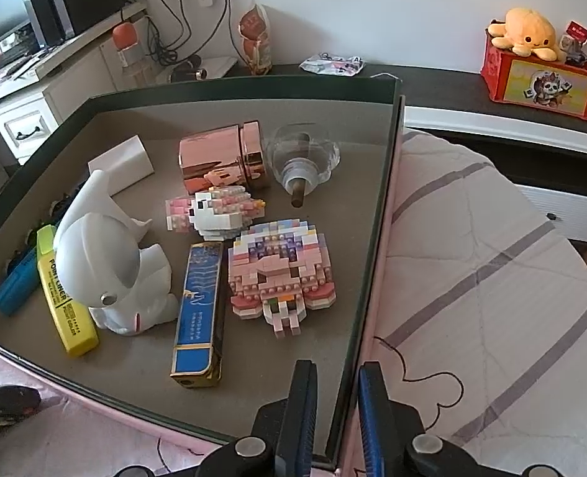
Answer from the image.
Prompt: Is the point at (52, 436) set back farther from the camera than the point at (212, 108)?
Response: No.

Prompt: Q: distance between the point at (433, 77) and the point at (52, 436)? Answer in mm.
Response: 1164 millimetres.

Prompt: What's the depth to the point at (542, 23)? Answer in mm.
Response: 706 millimetres.

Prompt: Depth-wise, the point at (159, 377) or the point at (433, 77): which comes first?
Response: The point at (159, 377).

